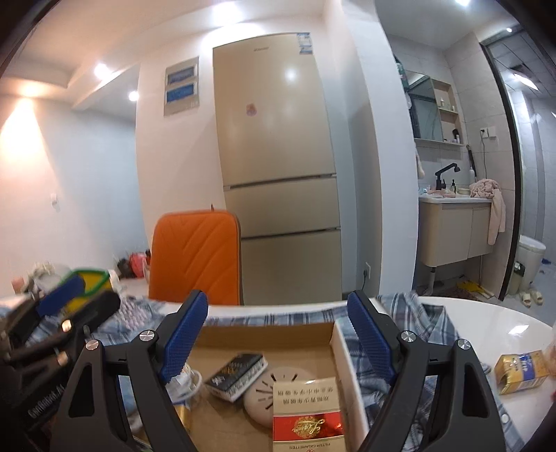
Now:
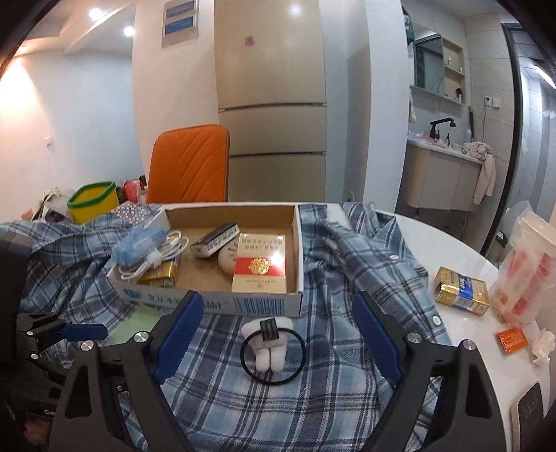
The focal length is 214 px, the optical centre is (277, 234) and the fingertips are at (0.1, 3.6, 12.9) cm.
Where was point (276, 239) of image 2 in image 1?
[324, 386]
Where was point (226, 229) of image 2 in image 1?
[250, 366]
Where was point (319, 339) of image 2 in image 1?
out of view
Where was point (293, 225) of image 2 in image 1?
[335, 351]
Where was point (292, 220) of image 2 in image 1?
[331, 339]
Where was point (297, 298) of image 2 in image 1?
out of view
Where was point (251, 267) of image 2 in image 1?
[297, 430]
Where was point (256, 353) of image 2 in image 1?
out of view
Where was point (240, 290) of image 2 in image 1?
out of view
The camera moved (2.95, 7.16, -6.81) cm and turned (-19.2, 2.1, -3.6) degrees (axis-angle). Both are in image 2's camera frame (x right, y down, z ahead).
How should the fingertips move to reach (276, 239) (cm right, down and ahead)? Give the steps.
In image 1: (324, 386)
Lens distortion: too large to triangulate
Depth by eye ≈ 25.5 cm
Right of the camera = (x − centre x) × depth / focal length = (276 − 277) × 25.5 / 214 = -0.1 cm
Down from the camera = (y − centre y) × depth / focal length = (239 − 234) × 25.5 / 214 = 0.6 cm
Offset = (right, down, depth) − fingertips = (-0.1, 0.6, 25.5) − (0.1, 3.6, 12.9) = (-0.2, -3.0, 12.6) cm
Is that point where the fingertips would close? no
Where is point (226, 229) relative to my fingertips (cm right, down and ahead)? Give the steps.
In image 1: (250, 366)
Lens distortion: too large to triangulate
Depth by eye ≈ 29.1 cm
Right of the camera ≈ -7.2 cm
Down from the camera ≈ -0.7 cm
Offset = (right, down, depth) − fingertips = (-7.2, -0.7, 29.1) − (0.1, 3.6, 12.9) = (-7.3, -4.3, 16.2) cm
Is that point where the fingertips would close? no
